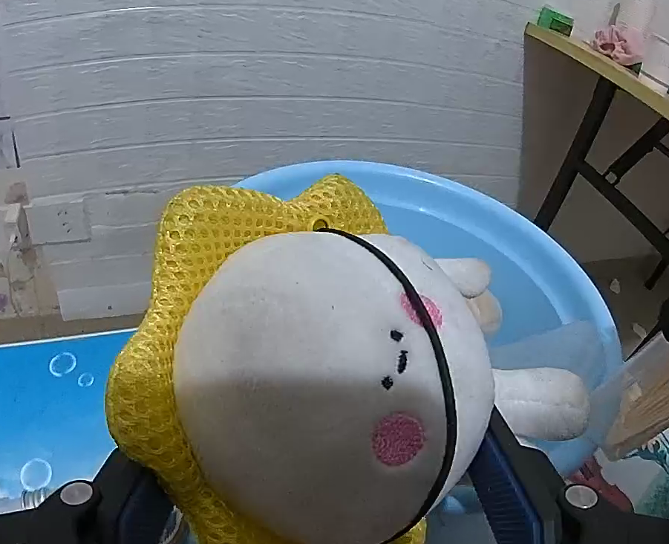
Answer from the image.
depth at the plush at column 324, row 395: 77 millimetres.
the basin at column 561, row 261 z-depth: 283 millimetres.
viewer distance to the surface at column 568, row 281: 274 millimetres.
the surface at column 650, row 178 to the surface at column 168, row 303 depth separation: 1044 millimetres.
